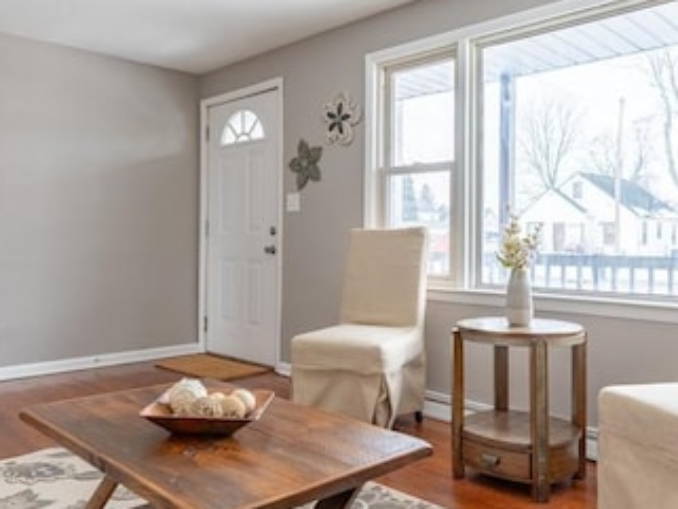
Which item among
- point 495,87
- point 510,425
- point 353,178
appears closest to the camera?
point 510,425

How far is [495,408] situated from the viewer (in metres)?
3.04

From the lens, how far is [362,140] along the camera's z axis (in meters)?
3.99

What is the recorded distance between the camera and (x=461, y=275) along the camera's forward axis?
3522mm

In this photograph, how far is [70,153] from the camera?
453 cm

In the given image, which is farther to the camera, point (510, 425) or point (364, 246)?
point (364, 246)

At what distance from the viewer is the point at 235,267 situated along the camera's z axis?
16.5ft

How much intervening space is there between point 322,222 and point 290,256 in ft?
1.32

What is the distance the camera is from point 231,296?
5.08m

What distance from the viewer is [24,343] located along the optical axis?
435cm

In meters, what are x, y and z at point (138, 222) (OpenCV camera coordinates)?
(-1.56, -0.25, 4.94)

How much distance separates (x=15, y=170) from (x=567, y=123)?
3.47m

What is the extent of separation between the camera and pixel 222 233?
514 centimetres

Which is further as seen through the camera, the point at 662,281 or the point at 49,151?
the point at 49,151

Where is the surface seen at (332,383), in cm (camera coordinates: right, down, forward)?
(-4, 63, 322)

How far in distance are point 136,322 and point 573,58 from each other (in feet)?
11.6

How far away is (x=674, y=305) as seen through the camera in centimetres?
274

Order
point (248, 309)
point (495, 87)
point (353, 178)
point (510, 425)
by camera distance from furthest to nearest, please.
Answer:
point (248, 309) > point (353, 178) > point (495, 87) > point (510, 425)

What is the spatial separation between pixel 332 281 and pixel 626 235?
1.84 meters

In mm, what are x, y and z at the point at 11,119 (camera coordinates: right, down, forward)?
(-2206, -913, 4231)

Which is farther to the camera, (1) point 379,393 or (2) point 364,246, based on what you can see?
(2) point 364,246

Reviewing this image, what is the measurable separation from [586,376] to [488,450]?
23.4 inches

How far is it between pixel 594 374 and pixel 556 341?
0.56 metres
